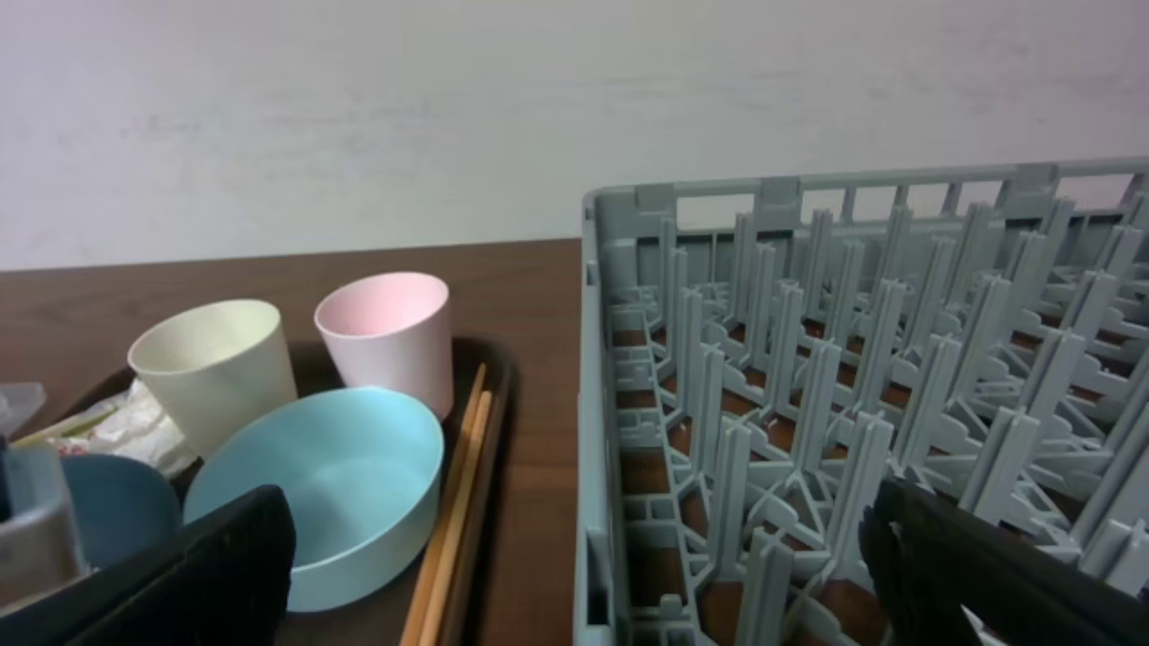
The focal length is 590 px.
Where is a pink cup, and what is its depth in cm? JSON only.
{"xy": [385, 314], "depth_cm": 37.6}
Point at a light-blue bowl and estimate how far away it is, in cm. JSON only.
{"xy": [345, 447], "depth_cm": 33.6}
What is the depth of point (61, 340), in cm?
51.2
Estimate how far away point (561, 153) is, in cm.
58.2
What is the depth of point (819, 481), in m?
0.29
